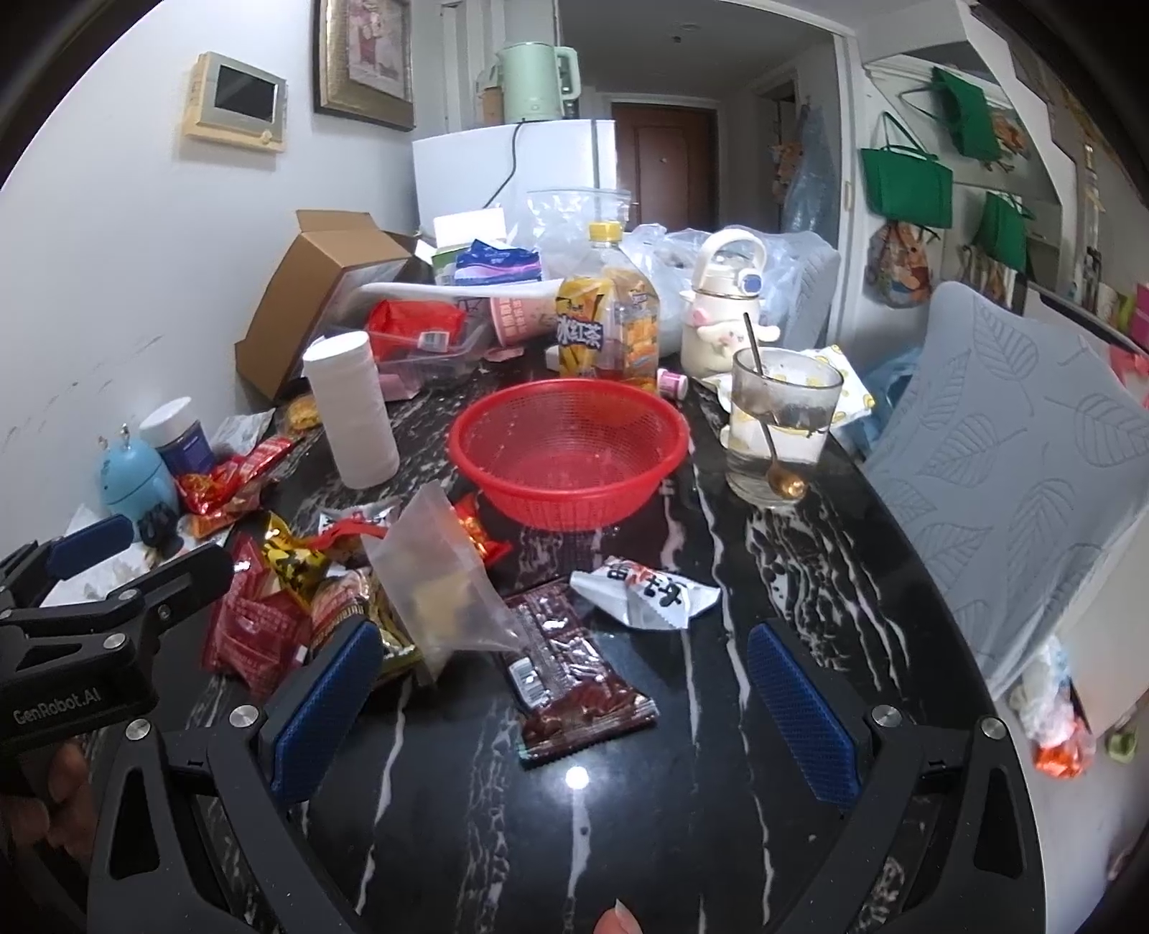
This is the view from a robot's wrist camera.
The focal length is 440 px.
- If I crop a thin strip at a time from the right side, which of the spoon located at (786, 483) or the flat dark brown packet located at (575, 680) stays in the picture longer? Answer in JSON.
- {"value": "the flat dark brown packet"}
- Which way, right or left, is the correct direction to pan the camera to centre the spoon located at (786, 483)? Answer in JSON.
- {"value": "right"}
- Under the convention that brightness falls off with distance from the lens in a depth image, which object shows up more dimly, the flat dark brown packet located at (575, 680) or the spoon located at (786, 483)? Answer in JSON.
- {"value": "the spoon"}
